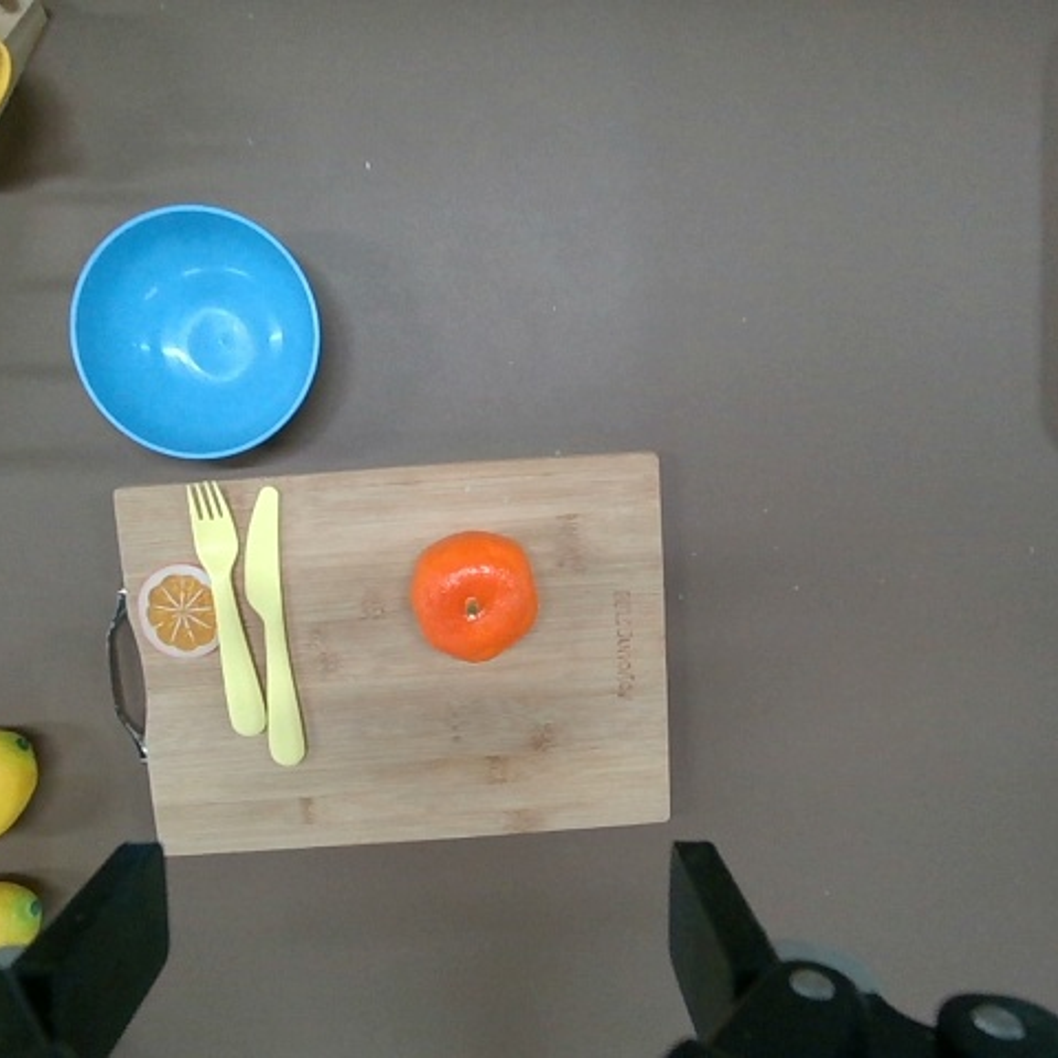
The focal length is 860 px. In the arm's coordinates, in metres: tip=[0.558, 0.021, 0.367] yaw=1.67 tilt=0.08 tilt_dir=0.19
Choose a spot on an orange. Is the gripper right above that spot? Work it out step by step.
Orange: at (474, 585)
Where the gripper would land: (451, 554)
Gap right in the picture ≈ 0.013 m
Gap up in the picture ≈ -0.015 m
Picture right, in the arm's axes = (cos(yaw), sin(yaw)) = (cos(1.67), sin(1.67)) = (-0.099, 0.995)
Picture up, in the arm's axes = (-sin(yaw), cos(yaw)) = (-0.995, -0.099)
Move = gap right · picture right + gap up · picture up = 0.013 · (-0.099, 0.995) + (-0.015) · (-0.995, -0.099) = (0.014, 0.014) m
New position = tip + move = (0.558, 0.021) + (0.014, 0.014) = (0.572, 0.035) m
Length of the move = √(0.014² + 0.014²) = 0.01980 m
Lined up (within 0.02 m)? 0.01980 < 0.02, so yes
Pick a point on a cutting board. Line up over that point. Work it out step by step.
Cutting board: at (543, 737)
Where the gripper would land: (451, 554)
Gap right in the picture ≈ 0.055 m
Gap up in the picture ≈ -0.127 m
Picture right, in the arm's axes = (cos(yaw), sin(yaw)) = (cos(1.67), sin(1.67)) = (-0.099, 0.995)
Picture up, in the arm's axes = (-sin(yaw), cos(yaw)) = (-0.995, -0.099)
Move = gap right · picture right + gap up · picture up = 0.055 · (-0.099, 0.995) + (-0.127) · (-0.995, -0.099) = (0.121, 0.067) m
New position = tip + move = (0.558, 0.021) + (0.121, 0.067) = (0.679, 0.088) m
Length of the move = √(0.121² + 0.067²) = 0.138 m
Lined up before moving (within 0.02 m)? 0.138 ≥ 0.02, so no
